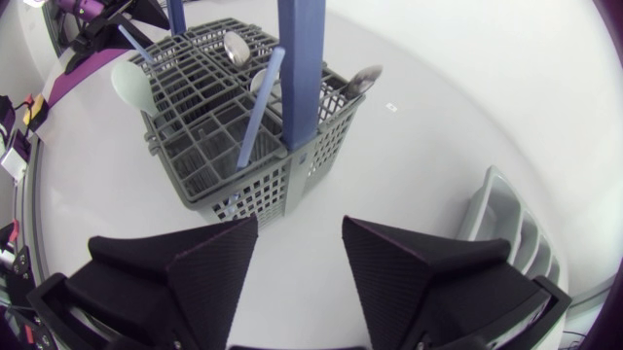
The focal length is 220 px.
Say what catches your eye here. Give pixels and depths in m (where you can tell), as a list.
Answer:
- blue stick [259, 111]
- pale green spoon [131, 87]: 0.098 m

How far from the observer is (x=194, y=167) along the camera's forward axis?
0.120 metres

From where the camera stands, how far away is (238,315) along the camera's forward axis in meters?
0.165

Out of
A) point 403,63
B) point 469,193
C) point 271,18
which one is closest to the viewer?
point 469,193

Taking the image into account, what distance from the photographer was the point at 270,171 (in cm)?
12.3

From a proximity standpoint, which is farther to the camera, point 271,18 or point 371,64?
point 271,18

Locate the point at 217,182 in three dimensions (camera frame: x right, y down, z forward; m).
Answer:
(-0.044, 0.009, 0.108)

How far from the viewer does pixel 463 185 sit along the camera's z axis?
0.277 metres

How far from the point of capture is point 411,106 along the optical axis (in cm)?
36.2

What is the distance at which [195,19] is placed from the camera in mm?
510

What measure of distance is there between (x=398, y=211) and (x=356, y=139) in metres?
0.113

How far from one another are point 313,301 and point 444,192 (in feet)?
0.743

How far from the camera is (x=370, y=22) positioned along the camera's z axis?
53.6cm

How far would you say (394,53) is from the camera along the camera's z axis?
0.481 metres

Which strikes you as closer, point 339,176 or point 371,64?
point 339,176

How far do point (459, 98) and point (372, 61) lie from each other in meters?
0.237

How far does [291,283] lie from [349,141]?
19.4 cm

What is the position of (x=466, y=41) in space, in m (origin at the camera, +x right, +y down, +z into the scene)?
(0.394, -0.295, 0.360)
